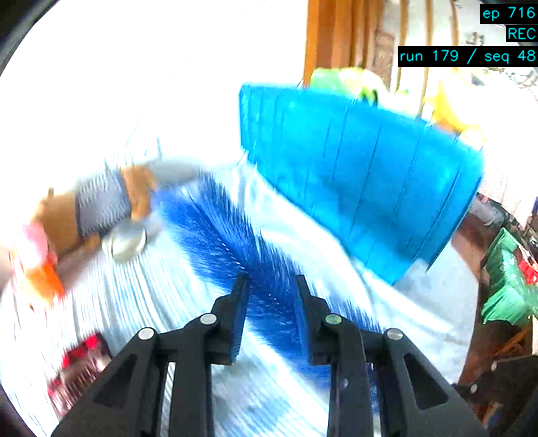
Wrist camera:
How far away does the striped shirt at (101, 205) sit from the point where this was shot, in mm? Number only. 369
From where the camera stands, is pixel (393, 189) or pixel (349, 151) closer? pixel (393, 189)
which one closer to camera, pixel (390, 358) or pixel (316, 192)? pixel (390, 358)
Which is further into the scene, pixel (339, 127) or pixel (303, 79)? pixel (303, 79)
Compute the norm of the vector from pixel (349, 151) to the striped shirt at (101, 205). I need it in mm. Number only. 526
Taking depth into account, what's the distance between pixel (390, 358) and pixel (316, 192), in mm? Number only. 330
